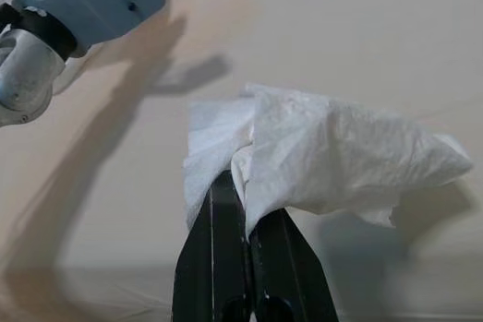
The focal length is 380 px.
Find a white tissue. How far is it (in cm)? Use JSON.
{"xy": [319, 154], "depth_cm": 9.1}
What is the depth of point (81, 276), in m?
0.295
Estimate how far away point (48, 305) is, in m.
0.313
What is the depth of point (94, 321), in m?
0.294
